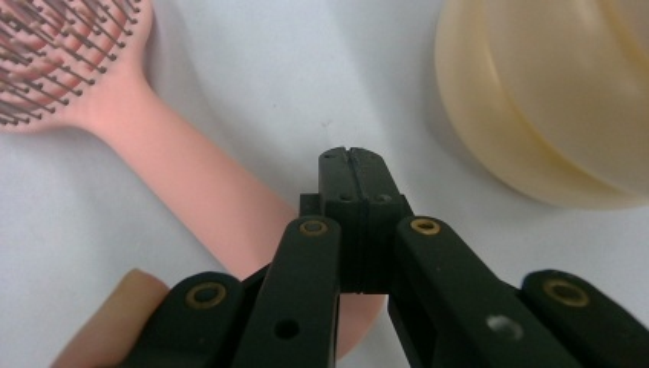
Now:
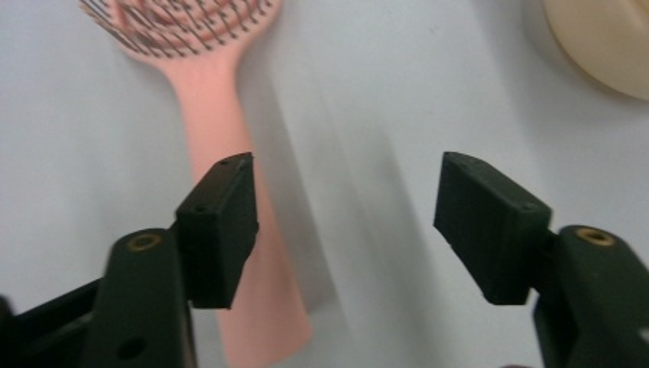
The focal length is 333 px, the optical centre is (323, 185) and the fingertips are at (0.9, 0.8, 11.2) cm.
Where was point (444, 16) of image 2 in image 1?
[337, 107]
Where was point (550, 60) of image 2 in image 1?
[454, 153]
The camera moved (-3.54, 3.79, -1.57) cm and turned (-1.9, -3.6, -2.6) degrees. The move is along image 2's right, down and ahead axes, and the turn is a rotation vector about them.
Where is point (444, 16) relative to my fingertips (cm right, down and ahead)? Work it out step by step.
In image 1: (337, 107)
Lens distortion: small
Corrected for the turn = (337, 107) rotated by (1.9, 3.6, 2.6) degrees = (362, 96)
Disparity in x = 362 − 444 = -82 px
Pixels from centre = 362 − 323 = 39 px
Depth = (focal length × move right − pixels from centre × move ahead) / disparity = (333 × (-3.54) − 39 × (-1.57)) / (-82) = (-1178.82 − (-61.23)) / (-82) = -1117.59 / (-82) = 13.6 cm
Right of the camera = (x − centre x) × depth / focal length = (444 − 323) × 13.6 / 333 = 4.9 cm
Down from the camera = (y − centre y) × depth / focal length = (16 − 185) × 13.6 / 333 = -6.9 cm
Offset = (right, down, depth) − fingertips = (4.9, -6.9, 13.6) − (0.9, 0.8, 11.2) = (4.0, -7.7, 2.4) cm
Between the fingers? no
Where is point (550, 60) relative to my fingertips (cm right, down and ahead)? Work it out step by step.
In image 1: (454, 153)
Lens distortion: small
Corrected for the turn = (454, 153) rotated by (1.9, 3.6, 2.6) degrees = (481, 147)
Disparity in y = 147 − 60 = 87 px
Pixels from centre = 147 − 185 = -38 px
Depth = (focal length × move down − pixels from centre × move ahead) / disparity = (333 × 3.79 − (-38) × (-1.57)) / 87 = (1262.07 − 59.66) / 87 = 1202.41 / 87 = 13.8 cm
Right of the camera = (x − centre x) × depth / focal length = (550 − 323) × 13.8 / 333 = 9.4 cm
Down from the camera = (y − centre y) × depth / focal length = (60 − 185) × 13.8 / 333 = -5.2 cm
Offset = (right, down, depth) − fingertips = (9.4, -5.2, 13.8) − (0.9, 0.8, 11.2) = (8.5, -6.0, 2.6) cm
Between the fingers? no
